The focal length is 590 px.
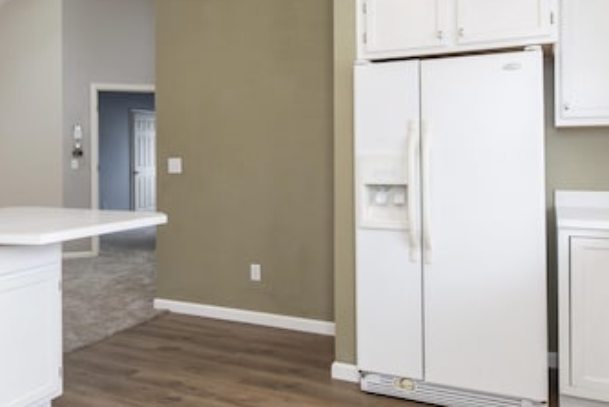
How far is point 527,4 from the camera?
2675 mm

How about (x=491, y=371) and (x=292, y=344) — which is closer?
(x=491, y=371)

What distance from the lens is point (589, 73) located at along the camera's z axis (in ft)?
9.39

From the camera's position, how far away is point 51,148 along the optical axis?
20.8 ft

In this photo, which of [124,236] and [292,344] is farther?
[124,236]

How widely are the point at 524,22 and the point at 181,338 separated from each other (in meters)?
2.77

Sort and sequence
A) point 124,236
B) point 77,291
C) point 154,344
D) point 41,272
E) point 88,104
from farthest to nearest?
point 124,236 > point 88,104 > point 77,291 > point 154,344 > point 41,272

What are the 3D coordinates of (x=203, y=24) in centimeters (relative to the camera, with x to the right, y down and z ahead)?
(-76, -135, 429)

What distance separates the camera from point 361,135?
2974mm

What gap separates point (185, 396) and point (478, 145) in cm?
188

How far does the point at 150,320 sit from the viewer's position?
429cm

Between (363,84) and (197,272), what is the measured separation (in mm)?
2169

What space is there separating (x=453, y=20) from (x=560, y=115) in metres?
0.72

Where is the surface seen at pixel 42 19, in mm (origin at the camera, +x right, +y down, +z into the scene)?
(-2920, -2055, 6263)

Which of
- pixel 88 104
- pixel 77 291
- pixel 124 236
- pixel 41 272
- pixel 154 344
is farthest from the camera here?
pixel 124 236

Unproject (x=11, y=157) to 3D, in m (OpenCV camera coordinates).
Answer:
(-3.33, -0.52, 6.49)

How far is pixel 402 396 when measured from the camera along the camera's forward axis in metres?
3.00

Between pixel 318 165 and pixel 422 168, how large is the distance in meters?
1.34

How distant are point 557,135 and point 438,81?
880 millimetres

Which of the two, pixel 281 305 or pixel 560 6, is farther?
pixel 281 305

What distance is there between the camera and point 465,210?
2.79 metres

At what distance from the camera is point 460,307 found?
2.83 meters

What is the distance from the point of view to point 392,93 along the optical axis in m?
2.87
